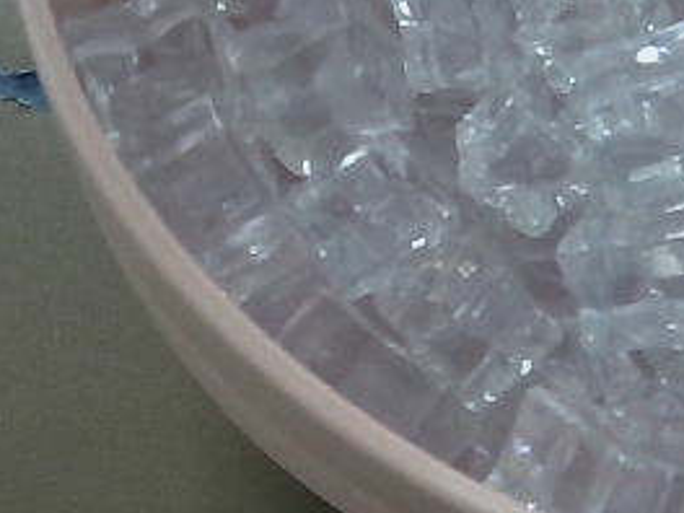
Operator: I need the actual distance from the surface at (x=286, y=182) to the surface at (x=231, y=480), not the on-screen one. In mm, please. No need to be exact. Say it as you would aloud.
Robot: Sixty-seven millimetres.
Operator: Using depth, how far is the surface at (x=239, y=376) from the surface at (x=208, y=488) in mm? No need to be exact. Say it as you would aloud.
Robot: Eighty-nine millimetres.
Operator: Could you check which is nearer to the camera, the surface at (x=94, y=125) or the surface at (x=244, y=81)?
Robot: The surface at (x=94, y=125).
